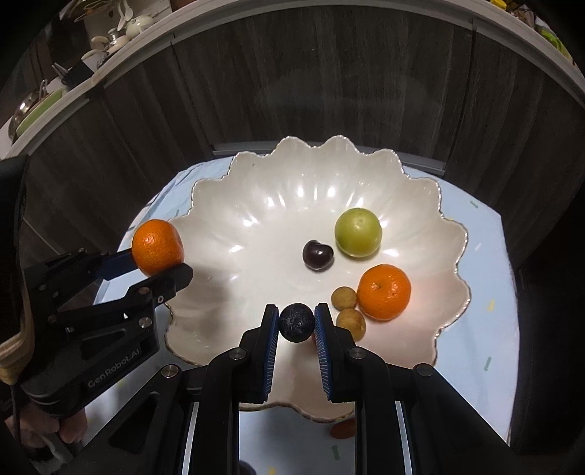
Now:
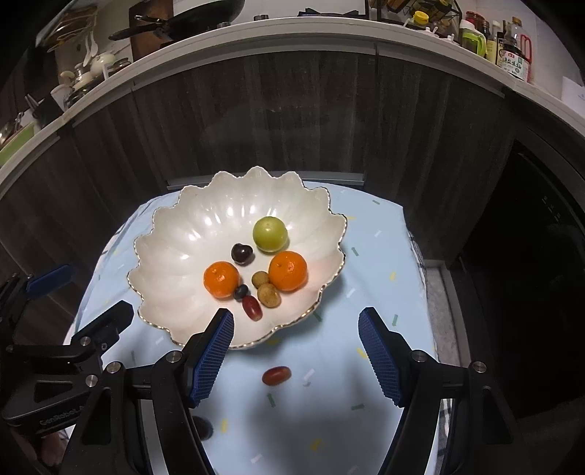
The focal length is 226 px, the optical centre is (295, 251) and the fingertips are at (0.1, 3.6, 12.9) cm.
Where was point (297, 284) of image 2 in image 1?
[397, 313]
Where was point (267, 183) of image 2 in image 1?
[351, 159]
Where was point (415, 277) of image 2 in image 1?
[512, 312]
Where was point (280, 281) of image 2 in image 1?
[378, 310]
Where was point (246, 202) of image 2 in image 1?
[321, 181]
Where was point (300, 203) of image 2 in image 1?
[396, 193]
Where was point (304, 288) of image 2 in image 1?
[402, 317]
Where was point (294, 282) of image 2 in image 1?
[394, 311]
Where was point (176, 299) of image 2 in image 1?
[222, 309]
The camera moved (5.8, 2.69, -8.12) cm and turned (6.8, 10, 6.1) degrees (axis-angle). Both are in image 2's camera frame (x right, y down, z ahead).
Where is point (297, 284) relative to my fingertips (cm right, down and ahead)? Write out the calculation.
In image 1: (397, 313)
Lens distortion: too large to triangulate
Depth by eye ≈ 25.6 cm
Right of the camera = (x - centre x) × depth / focal length = (297 - 295) × 25.6 / 226 = 0.2 cm
Down from the camera = (y - centre y) × depth / focal length = (284 - 251) × 25.6 / 226 = 3.7 cm
From the fingertips = (right, down, depth) - fingertips = (0.2, 3.7, 25.6) - (0.1, 3.6, 12.9) = (0.1, 0.1, 12.7) cm
Would the fingertips close on that exact spot? no
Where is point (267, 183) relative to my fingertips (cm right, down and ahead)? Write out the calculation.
In image 1: (351, 159)
Lens distortion: too large to triangulate
Depth by eye ≈ 34.7 cm
Right of the camera ≈ -4.5 cm
Down from the camera ≈ -10.9 cm
From the fingertips = (right, down, depth) - fingertips = (-4.5, -10.9, 34.7) - (0.1, 3.6, 12.9) = (-4.6, -14.5, 21.8) cm
Would the fingertips close on that exact spot? no
